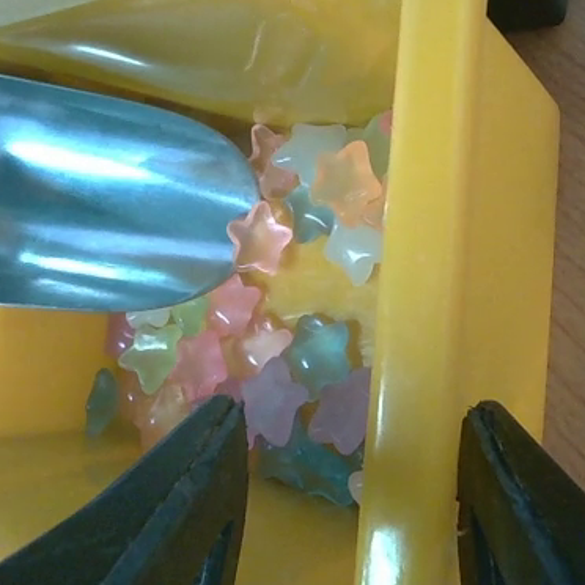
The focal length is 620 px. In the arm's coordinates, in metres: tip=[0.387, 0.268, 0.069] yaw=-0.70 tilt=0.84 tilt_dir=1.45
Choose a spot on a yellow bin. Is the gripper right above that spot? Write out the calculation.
Yellow bin: at (326, 5)
Spot straight below the gripper: (485, 410)
Gap right in the picture ≈ -0.003 m
Gap up in the picture ≈ 0.070 m
Picture right, in the arm's axes = (cos(yaw), sin(yaw)) = (cos(-0.70), sin(-0.70)) = (0.765, -0.644)
Picture up, in the arm's axes = (-sin(yaw), cos(yaw)) = (0.644, 0.765)
Move = gap right · picture right + gap up · picture up = -0.003 · (0.765, -0.644) + 0.070 · (0.644, 0.765) = (0.043, 0.055) m
Target = tip + move = (0.387, 0.268) + (0.043, 0.055) = (0.430, 0.323) m
Length of the move = √(0.043² + 0.055²) = 0.070 m
Lined up (within 0.02 m)? 0.070 ≥ 0.02, so no
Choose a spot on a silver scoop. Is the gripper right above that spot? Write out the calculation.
Silver scoop: at (3, 192)
Spot straight below the gripper: (485, 410)
Gap right in the picture ≈ -0.087 m
Gap up in the picture ≈ 0.047 m
Picture right, in the arm's axes = (cos(yaw), sin(yaw)) = (cos(-0.70), sin(-0.70)) = (0.765, -0.644)
Picture up, in the arm's axes = (-sin(yaw), cos(yaw)) = (0.644, 0.765)
Move = gap right · picture right + gap up · picture up = -0.087 · (0.765, -0.644) + 0.047 · (0.644, 0.765) = (-0.036, 0.092) m
Target = tip + move = (0.387, 0.268) + (-0.036, 0.092) = (0.351, 0.360) m
Length of the move = √((-0.036)² + 0.092²) = 0.099 m
Lined up (within 0.02 m)? 0.099 ≥ 0.02, so no
